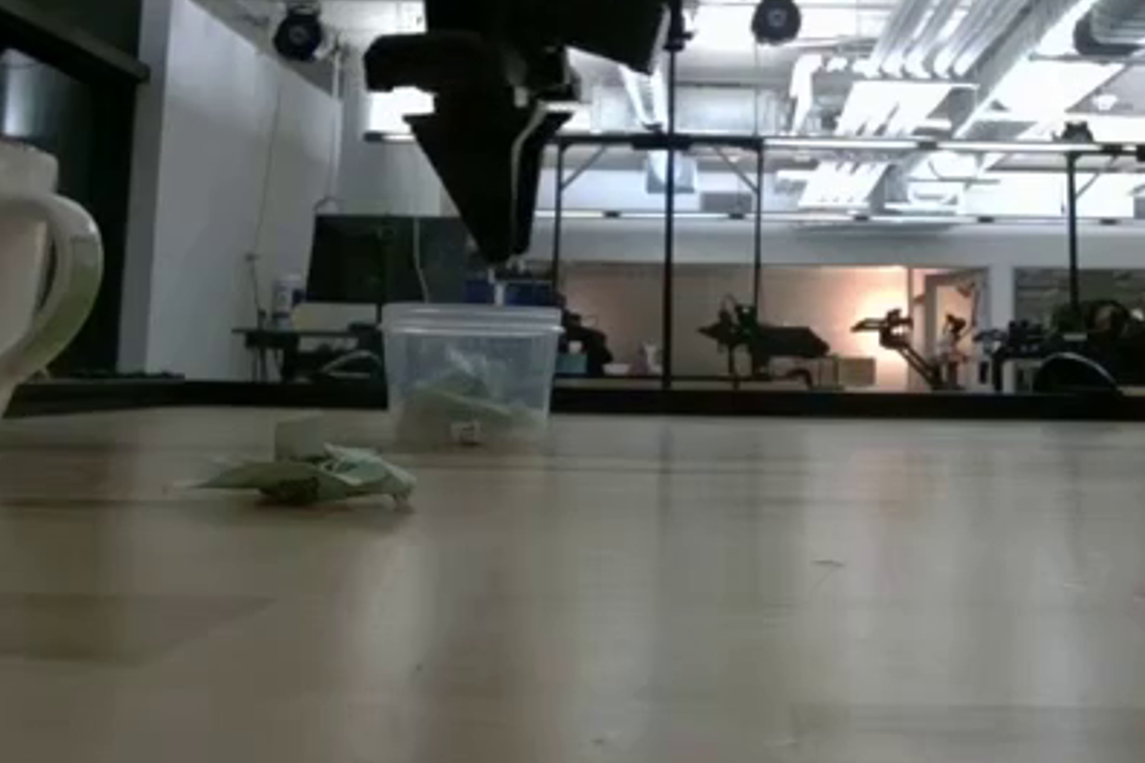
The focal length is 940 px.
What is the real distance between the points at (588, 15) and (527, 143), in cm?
8.6
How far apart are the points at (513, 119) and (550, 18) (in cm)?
5.0
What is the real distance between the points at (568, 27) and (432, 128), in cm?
7.5
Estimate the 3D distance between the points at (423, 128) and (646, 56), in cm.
10.4
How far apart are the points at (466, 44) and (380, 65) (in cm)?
3.4
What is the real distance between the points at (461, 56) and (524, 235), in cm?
14.0
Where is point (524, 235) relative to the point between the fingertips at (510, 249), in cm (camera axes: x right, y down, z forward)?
0.3, -0.8, 1.9
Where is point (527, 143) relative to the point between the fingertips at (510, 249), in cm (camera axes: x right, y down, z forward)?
0.5, -5.5, 1.6
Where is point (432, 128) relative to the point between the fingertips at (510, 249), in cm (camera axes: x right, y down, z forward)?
-2.3, -5.1, -5.2
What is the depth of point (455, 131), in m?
0.419
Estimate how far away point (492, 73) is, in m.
0.359
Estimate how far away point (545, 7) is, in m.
0.418
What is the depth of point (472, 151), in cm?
42.3
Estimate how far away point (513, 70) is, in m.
0.362
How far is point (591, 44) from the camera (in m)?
0.424
